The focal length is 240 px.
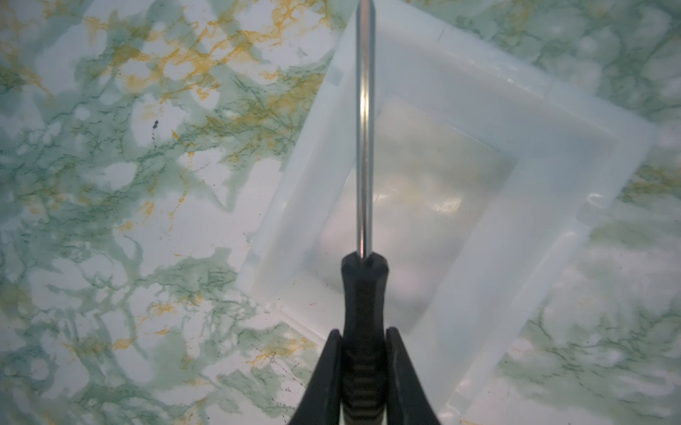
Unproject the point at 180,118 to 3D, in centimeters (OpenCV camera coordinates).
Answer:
(-15.3, -7.2, 20.8)

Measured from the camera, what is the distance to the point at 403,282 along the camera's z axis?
181mm

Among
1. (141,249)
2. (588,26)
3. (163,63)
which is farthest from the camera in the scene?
(141,249)

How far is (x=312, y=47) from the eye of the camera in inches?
7.10

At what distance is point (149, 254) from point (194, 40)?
18.6 cm

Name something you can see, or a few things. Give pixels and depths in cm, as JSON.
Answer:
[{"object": "thin bright metal shaft", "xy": [364, 220], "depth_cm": 7.3}]

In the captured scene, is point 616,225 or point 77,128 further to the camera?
point 77,128

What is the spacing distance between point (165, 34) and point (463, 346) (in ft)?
1.00

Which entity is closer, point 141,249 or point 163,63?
point 163,63

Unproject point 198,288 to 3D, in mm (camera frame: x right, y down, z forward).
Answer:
(-146, 72, 221)

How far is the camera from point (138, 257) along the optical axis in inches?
9.11

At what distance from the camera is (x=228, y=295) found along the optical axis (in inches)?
8.48

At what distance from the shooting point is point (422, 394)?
6.3 centimetres

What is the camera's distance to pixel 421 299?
0.18 meters

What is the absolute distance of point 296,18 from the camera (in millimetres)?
180

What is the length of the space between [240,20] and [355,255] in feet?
0.69

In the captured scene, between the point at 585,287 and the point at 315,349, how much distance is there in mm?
204

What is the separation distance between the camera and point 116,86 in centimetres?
21.7
